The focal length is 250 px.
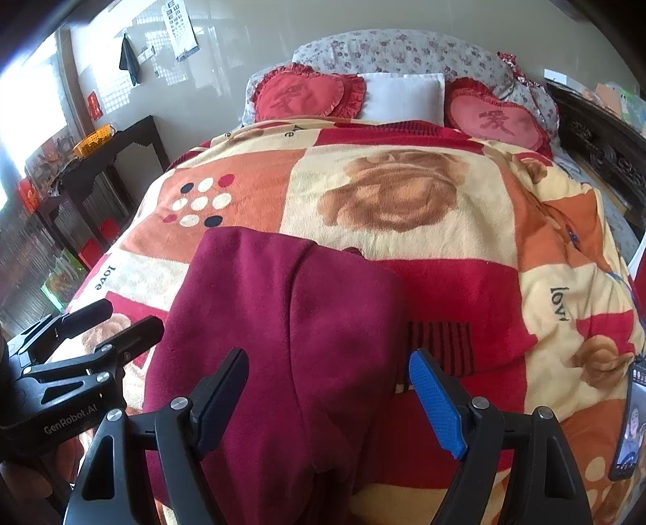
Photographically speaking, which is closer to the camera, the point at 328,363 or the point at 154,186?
the point at 328,363

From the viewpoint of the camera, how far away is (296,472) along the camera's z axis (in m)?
0.09

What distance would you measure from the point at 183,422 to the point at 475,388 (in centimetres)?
20.1

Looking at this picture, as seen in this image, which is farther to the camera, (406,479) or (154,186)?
(154,186)

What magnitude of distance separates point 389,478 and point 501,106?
3.398ft

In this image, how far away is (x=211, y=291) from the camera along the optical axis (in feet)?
0.66

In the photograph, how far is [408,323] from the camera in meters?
0.21

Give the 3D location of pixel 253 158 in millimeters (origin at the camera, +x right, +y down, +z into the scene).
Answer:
(-128, -228, 393)

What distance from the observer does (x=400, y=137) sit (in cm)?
35.8

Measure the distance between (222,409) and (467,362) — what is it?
186mm

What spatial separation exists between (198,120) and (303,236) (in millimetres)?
1572

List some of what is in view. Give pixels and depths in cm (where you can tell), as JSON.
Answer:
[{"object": "dark side table", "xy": [105, 162]}, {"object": "phone", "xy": [628, 424]}, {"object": "garment", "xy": [283, 315], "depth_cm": 17.2}]

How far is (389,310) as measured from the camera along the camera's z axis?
16.5cm

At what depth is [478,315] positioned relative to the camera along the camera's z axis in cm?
20.0

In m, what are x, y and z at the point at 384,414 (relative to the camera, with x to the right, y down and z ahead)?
(0.045, 0.095, 0.164)

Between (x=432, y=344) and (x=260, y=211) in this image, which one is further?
(x=260, y=211)

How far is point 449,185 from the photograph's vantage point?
0.868ft

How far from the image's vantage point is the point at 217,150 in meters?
0.46
